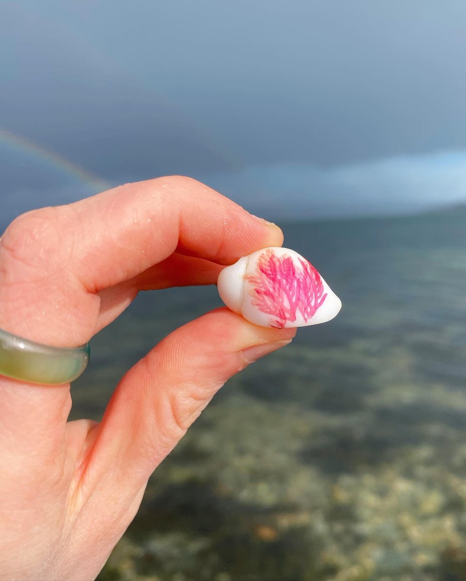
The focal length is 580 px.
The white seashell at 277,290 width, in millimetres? 17 millimetres
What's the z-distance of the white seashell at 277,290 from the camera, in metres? 0.124 metres
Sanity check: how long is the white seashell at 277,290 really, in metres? 0.027 metres
